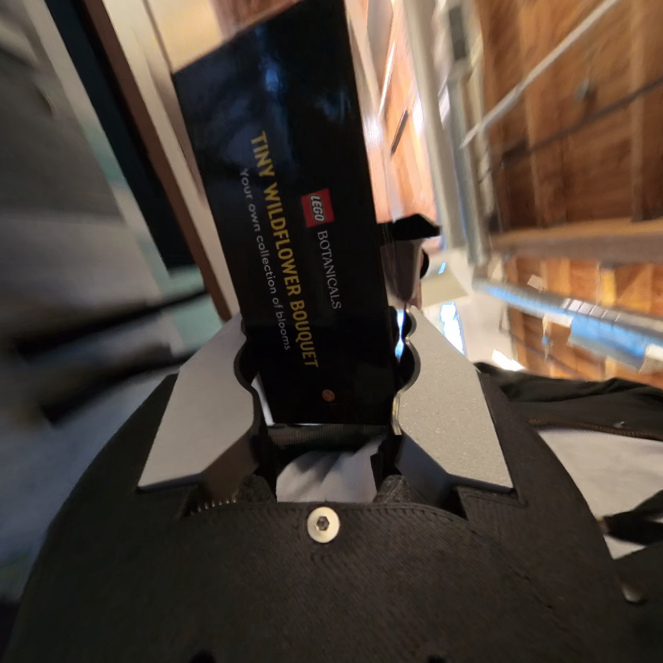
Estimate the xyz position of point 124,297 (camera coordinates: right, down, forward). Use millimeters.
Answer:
(-902, -147, 1212)

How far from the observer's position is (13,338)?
2.649 ft

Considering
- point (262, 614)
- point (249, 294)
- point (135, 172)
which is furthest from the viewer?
point (135, 172)

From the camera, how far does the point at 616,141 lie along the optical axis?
2473 millimetres

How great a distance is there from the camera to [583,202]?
2987 millimetres

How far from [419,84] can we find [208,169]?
5150mm

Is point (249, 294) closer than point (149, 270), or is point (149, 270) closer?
point (249, 294)

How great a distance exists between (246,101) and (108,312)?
135.9 centimetres

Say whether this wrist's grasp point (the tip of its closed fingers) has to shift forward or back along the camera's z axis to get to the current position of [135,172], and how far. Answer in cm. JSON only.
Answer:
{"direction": "forward", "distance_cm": 41.2}

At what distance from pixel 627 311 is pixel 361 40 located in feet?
16.172

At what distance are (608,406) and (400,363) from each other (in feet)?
1.102

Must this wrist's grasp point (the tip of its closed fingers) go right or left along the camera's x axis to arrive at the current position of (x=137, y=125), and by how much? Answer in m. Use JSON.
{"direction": "left", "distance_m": 0.364}

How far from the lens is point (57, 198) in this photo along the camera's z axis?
1.039 meters

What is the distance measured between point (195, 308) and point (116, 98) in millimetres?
1061

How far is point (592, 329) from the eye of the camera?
7.545 ft

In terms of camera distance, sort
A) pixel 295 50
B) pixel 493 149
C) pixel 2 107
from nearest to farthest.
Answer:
pixel 295 50
pixel 2 107
pixel 493 149

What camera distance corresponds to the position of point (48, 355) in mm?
879

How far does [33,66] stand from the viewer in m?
1.007

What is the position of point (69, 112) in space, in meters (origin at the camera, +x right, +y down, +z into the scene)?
(-1.092, -0.915, 1.159)

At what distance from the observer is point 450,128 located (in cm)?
346.0

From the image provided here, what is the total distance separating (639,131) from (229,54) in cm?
332.8

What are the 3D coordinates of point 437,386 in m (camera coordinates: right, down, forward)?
(0.032, 0.017, 0.084)

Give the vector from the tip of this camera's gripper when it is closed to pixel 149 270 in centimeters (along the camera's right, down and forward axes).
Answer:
(-91.5, -29.4, 124.5)

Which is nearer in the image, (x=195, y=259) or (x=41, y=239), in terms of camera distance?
(x=195, y=259)

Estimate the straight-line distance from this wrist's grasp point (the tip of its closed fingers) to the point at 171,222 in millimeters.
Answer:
591

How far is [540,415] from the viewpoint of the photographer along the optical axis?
302mm

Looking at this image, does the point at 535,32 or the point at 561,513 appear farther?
the point at 535,32
